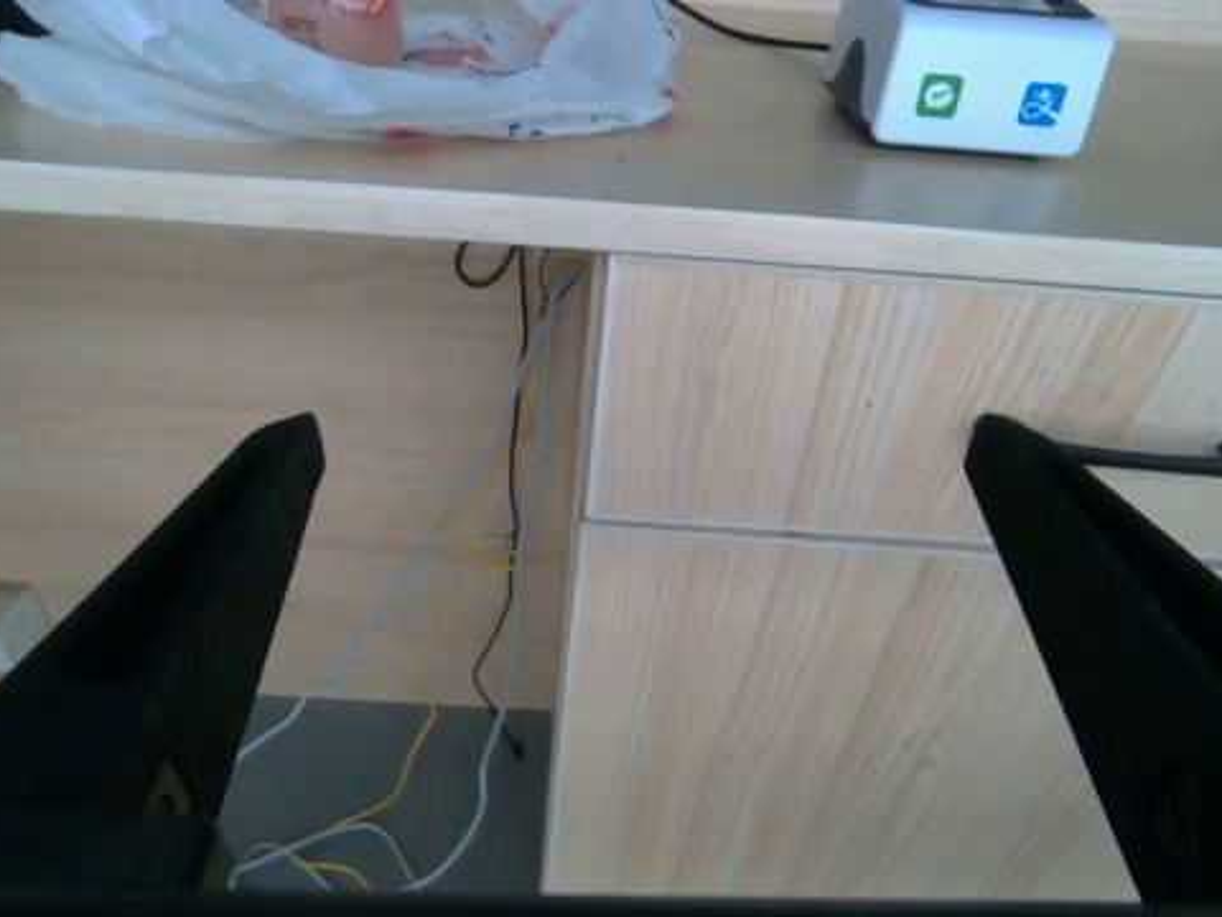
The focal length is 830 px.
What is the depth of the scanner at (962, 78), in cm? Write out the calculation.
Real size ≈ 12.9 cm
Edges: (826, 78), (1106, 78)
Size in pixels = 1106 - 826 = 280 px
Depth = focal length * real size / size in pixels = 830 * 12.9 / 280 = 38.2 cm
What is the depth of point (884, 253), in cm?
31.4
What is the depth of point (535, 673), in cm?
121.4
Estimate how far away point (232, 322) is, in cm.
91.7
